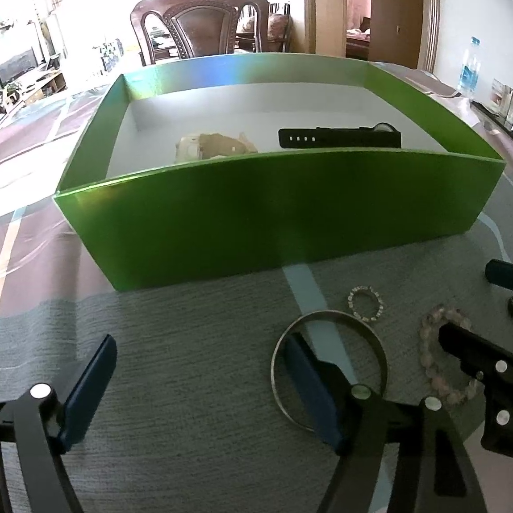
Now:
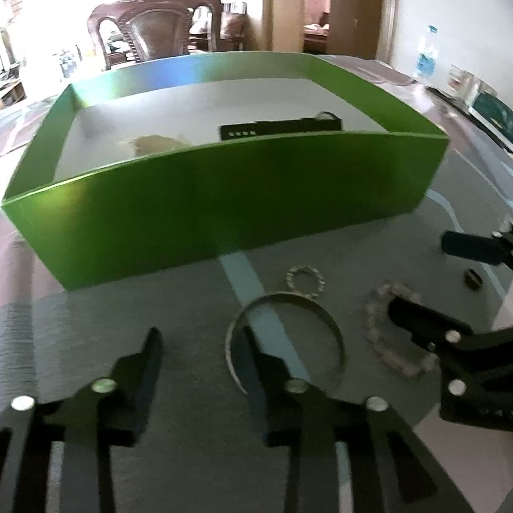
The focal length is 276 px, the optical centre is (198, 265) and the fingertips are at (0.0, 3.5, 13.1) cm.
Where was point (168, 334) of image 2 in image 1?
[229, 347]
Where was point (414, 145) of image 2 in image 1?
[471, 167]
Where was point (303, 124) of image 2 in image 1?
[363, 134]
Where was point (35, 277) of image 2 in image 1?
[81, 274]
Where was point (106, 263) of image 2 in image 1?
[162, 266]
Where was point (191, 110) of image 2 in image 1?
[249, 111]
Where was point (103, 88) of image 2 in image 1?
[158, 81]
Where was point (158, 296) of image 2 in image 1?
[218, 305]
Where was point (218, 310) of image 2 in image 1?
[279, 325]
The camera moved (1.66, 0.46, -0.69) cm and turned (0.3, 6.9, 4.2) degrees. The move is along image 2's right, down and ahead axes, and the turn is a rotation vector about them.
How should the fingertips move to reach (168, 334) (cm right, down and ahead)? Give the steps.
In image 1: (229, 347)
Lens distortion: small
Corrected for the turn = (229, 347) rotated by (-0.3, -6.9, -4.2) degrees = (202, 347)
Parallax in x = 202 - 168 = 34 px
Pixels from centre = 202 - 198 = 4 px
Depth = (focal length · move right - pixels from centre · move ahead) / parallax = (276 · 1.66 - 4 · (-0.69)) / 34 = (458.16 - (-2.76)) / 34 = 460.92 / 34 = 13.6 cm
Right of the camera ≈ -1.6 cm
Down from the camera ≈ 3.5 cm
From the fingertips = (right, down, depth) - fingertips = (-1.6, 3.5, 13.6) - (0.0, 3.5, 13.1) = (-1.6, 0.0, 0.5) cm
Would closing now pinch that exact spot? maybe
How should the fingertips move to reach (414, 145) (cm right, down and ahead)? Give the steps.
In image 1: (471, 167)
Lens distortion: too large to triangulate
Depth by eye ≈ 11.6 cm
Right of the camera ≈ 13.0 cm
Down from the camera ≈ -7.3 cm
From the fingertips = (right, down, depth) - fingertips = (13.0, -7.3, 11.6) - (0.0, 3.5, 13.1) = (13.0, -10.8, -1.5) cm
Would closing now pinch that exact spot? no
